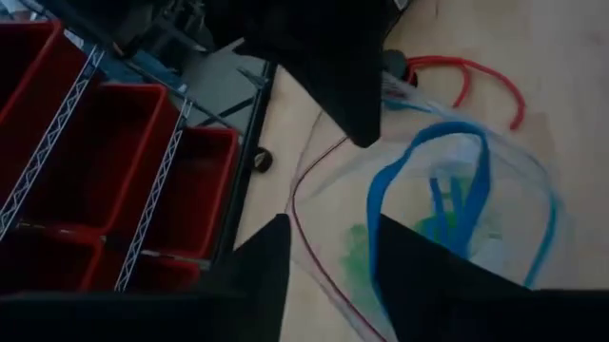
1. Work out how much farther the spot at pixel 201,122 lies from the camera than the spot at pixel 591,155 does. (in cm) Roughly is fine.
108 cm.
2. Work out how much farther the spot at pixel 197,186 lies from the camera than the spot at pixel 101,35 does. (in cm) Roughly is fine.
121 cm.
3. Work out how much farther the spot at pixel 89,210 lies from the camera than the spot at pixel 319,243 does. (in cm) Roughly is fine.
67 cm.
